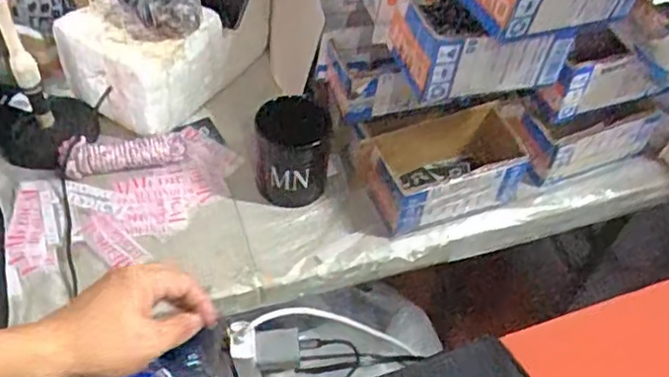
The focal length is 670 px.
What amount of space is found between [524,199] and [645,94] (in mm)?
186

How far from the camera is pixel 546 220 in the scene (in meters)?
0.778

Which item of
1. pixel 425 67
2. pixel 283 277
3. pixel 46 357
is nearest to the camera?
pixel 46 357

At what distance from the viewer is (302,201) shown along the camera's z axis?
2.500ft

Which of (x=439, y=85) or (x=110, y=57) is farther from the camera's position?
(x=110, y=57)

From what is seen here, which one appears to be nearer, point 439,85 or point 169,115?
point 439,85

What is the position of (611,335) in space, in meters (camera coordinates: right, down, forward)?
(0.213, 0.113, 0.512)

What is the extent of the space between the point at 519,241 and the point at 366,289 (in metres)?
0.241

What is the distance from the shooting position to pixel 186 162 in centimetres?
78.5

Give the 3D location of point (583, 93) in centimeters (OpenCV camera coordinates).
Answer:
(27.1, -10.4, 72.5)

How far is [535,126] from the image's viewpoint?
2.606 ft

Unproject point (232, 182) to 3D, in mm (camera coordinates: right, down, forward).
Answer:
(-118, -7, 768)

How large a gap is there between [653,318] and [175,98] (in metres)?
0.544

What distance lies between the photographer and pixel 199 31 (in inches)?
30.17

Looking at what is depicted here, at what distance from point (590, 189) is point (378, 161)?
0.271 metres

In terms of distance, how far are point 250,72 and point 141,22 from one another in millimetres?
191

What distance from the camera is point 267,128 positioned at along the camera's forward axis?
28.14 inches

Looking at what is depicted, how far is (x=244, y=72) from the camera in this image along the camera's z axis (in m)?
0.887

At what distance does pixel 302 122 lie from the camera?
2.317 ft

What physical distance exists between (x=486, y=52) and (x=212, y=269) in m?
0.343

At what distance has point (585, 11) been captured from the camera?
0.589m

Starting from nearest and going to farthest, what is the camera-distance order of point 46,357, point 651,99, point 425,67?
point 46,357, point 425,67, point 651,99

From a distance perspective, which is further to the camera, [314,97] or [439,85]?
[314,97]
